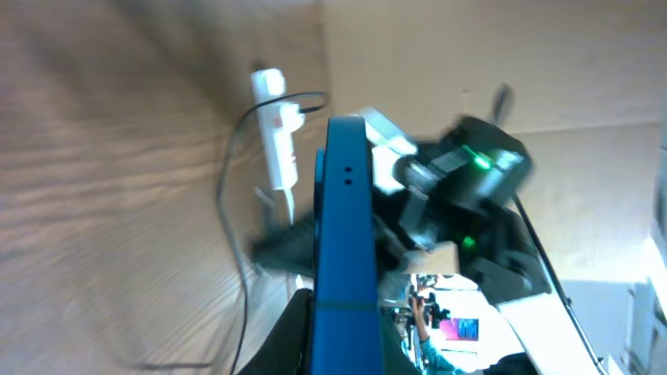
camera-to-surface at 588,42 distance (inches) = 29.2
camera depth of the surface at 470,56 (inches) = 32.4
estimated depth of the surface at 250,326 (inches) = 20.4
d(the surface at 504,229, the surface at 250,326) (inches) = 15.6
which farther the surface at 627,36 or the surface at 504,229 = surface at 627,36
